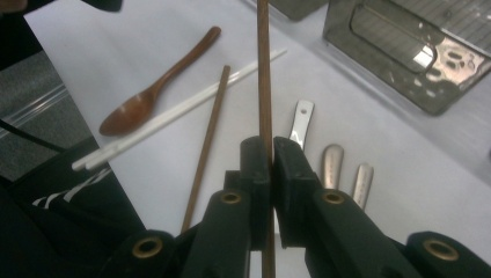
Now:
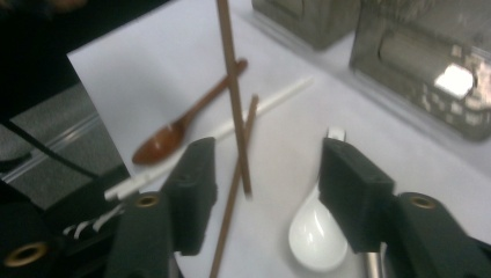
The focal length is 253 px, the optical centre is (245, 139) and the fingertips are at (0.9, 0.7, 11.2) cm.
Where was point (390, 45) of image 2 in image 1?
[361, 18]
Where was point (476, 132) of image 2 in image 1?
[434, 107]
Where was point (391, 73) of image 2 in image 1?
[361, 46]
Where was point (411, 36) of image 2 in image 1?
[381, 10]
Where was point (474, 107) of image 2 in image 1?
[434, 82]
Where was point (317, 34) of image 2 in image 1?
[293, 4]
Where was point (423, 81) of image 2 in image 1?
[389, 55]
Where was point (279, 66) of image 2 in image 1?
[253, 35]
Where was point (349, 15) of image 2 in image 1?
out of view
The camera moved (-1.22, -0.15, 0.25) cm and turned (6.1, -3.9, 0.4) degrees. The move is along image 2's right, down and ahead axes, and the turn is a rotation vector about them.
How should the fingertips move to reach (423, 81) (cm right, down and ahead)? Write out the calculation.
Same point in image 1: (389, 55)
Lens distortion: small
With the camera's turn undone = (389, 55) rotated by (-6.1, 3.9, -0.4) degrees = (407, 80)
Disparity in x = 407 − 423 = -16 px
Pixels from centre = 407 − 245 = 162 px
Depth = (focal length × move right − pixels from centre × move ahead) ÷ disparity = (253 × (-1.22) − 162 × 0.25) ÷ (-16) = (-308.66 − 40.5) ÷ (-16) = -349.16 ÷ (-16) = 21.8 cm
Right of the camera ≈ 15.5 cm
Down from the camera ≈ -5.0 cm
From the fingertips = (right, down, depth) − fingertips = (15.5, -5.0, 21.8) − (0.9, 0.7, 11.2) = (14.6, -5.7, 10.6) cm
If I closed now, would that point be between the fingertips? no
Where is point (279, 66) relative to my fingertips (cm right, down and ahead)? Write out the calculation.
Same point in image 1: (253, 35)
Lens distortion: small
With the camera's turn undone = (253, 35) rotated by (-6.1, 3.9, -0.4) degrees = (269, 65)
Disparity in x = 269 − 279 = -10 px
Pixels from centre = 269 − 245 = 24 px
Depth = (focal length × move right − pixels from centre × move ahead) ÷ disparity = (253 × (-1.22) − 24 × 0.25) ÷ (-10) = (-308.66 − 6) ÷ (-10) = -314.66 ÷ (-10) = 31.5 cm
Right of the camera = (x − centre x) × depth ÷ focal length = (279 − 245) × 31.5 ÷ 253 = 4.2 cm
Down from the camera = (y − centre y) × depth ÷ focal length = (66 − 139) × 31.5 ÷ 253 = -9.1 cm
From the fingertips = (right, down, depth) − fingertips = (4.2, -9.1, 31.5) − (0.9, 0.7, 11.2) = (3.3, -9.8, 20.3) cm
If I closed now, would that point be between the fingertips? no
